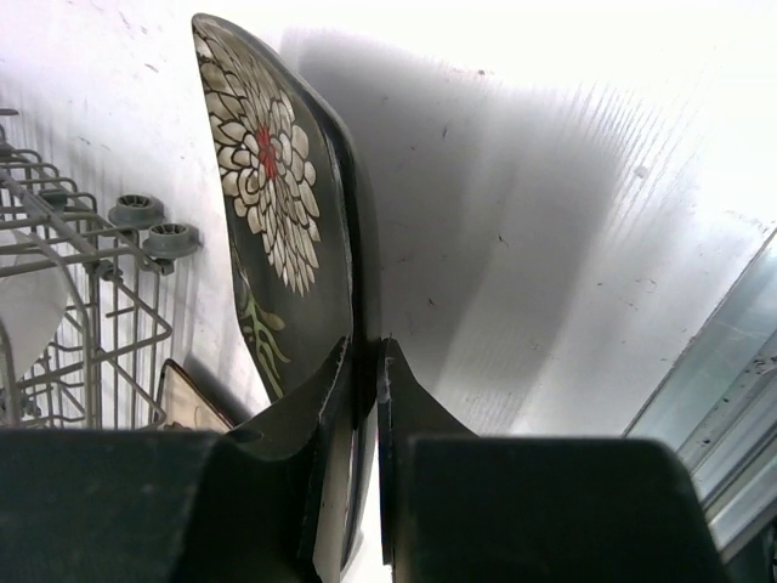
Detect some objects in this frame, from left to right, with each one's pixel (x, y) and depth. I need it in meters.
1. white plate: [33, 305], 0.335 m
2. gray dish rack: [41, 210], 0.310 m

